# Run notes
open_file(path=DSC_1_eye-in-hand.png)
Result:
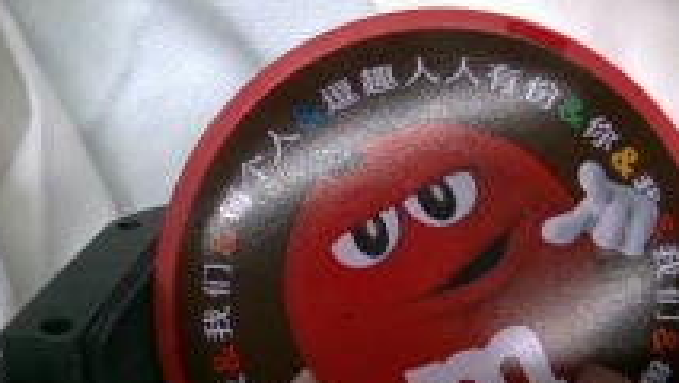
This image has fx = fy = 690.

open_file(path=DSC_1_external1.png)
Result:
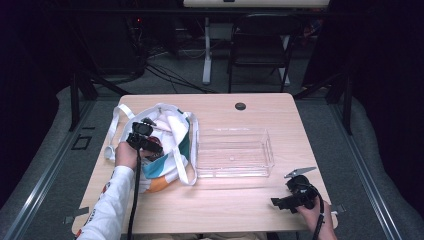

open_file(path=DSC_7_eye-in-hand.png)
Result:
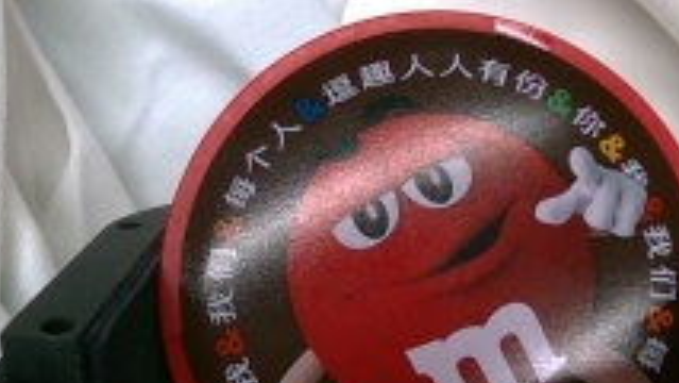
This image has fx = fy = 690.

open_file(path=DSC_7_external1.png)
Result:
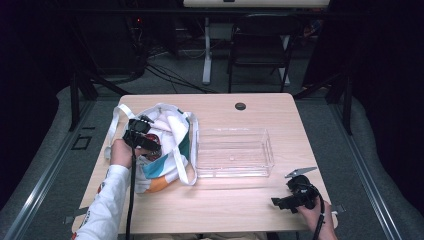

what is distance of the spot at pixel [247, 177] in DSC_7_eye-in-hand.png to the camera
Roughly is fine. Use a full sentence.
The camera sees the spot at pixel [247, 177] in DSC_7_eye-in-hand.png at a depth of 3 inches.
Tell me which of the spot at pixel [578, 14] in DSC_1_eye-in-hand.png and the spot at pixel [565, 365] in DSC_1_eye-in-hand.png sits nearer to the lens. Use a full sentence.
The nearer to the camera, of the spot at pixel [578, 14] in DSC_1_eye-in-hand.png and the spot at pixel [565, 365] in DSC_1_eye-in-hand.png, is the spot at pixel [565, 365] in DSC_1_eye-in-hand.png.
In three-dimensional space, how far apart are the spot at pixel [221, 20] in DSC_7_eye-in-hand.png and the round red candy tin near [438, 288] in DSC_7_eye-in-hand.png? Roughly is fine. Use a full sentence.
Measured point to point, the spot at pixel [221, 20] in DSC_7_eye-in-hand.png and the round red candy tin near [438, 288] in DSC_7_eye-in-hand.png are 5 inches apart.
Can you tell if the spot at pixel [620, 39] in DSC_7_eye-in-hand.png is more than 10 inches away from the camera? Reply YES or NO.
NO
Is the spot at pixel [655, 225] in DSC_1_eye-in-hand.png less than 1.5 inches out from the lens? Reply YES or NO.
NO
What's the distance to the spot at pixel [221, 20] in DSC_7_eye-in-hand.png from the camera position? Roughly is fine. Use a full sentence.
The distance between the camera and the spot at pixel [221, 20] in DSC_7_eye-in-hand.png comes out to 7 inches.
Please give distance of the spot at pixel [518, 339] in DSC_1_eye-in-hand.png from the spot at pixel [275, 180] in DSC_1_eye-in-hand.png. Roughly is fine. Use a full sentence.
In the real scene, the spot at pixel [518, 339] in DSC_1_eye-in-hand.png and the spot at pixel [275, 180] in DSC_1_eye-in-hand.png are separated by 1 inch, point to point.
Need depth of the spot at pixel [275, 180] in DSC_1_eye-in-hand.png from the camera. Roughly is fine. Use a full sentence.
The spot at pixel [275, 180] in DSC_1_eye-in-hand.png is at a depth of 3 inches.
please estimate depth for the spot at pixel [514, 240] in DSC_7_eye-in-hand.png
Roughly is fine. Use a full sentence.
The z-distance from the camera to the spot at pixel [514, 240] in DSC_7_eye-in-hand.png is 3 inches.
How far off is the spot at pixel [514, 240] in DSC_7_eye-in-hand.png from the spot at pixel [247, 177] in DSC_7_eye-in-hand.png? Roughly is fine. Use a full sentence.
Taking depth into account, the spot at pixel [247, 177] in DSC_7_eye-in-hand.png and the spot at pixel [514, 240] in DSC_7_eye-in-hand.png are 1 inch apart.
